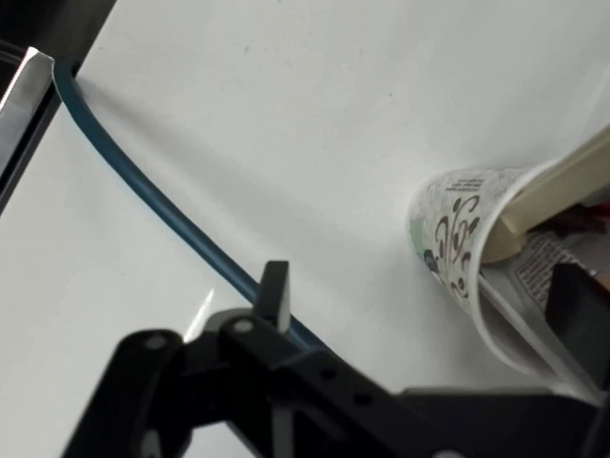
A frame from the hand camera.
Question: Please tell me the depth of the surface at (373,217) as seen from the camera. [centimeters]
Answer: approx. 27.9 centimeters

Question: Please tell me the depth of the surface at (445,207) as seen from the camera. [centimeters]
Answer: approx. 22.3 centimeters

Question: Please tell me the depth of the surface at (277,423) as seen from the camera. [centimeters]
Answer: approx. 9.6 centimeters

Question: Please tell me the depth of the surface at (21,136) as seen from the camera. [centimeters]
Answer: approx. 29.5 centimeters

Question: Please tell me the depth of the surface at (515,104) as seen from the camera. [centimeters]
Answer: approx. 27.8 centimeters

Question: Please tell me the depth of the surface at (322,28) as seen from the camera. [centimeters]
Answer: approx. 25.6 centimeters

